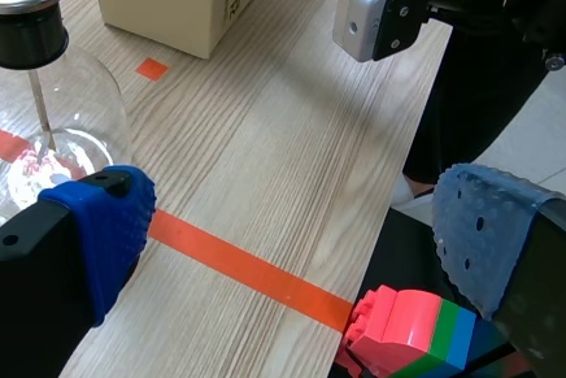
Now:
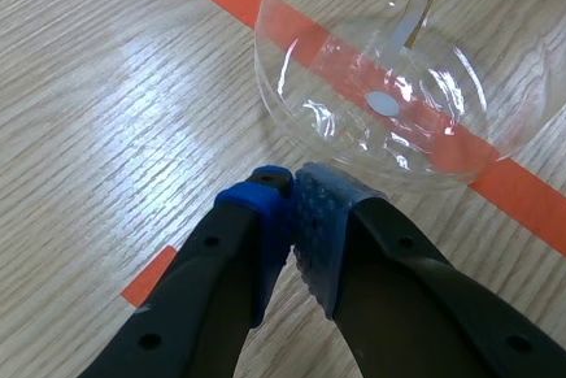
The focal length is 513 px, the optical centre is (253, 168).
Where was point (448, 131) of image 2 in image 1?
hidden
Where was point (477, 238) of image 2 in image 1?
hidden
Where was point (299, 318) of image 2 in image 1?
hidden
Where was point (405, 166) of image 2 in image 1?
hidden
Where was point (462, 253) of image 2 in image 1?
hidden
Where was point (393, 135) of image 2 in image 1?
hidden
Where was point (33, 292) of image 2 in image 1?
out of view
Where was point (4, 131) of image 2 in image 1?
out of view
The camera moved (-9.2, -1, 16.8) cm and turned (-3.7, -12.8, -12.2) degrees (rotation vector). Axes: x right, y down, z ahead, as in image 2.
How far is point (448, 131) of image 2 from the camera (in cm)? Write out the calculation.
In image 1: hidden, so can't triangulate
Depth ≈ 17.9 cm
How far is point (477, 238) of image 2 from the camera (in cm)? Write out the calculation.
In image 1: hidden, so can't triangulate
Depth ≈ 16.0 cm
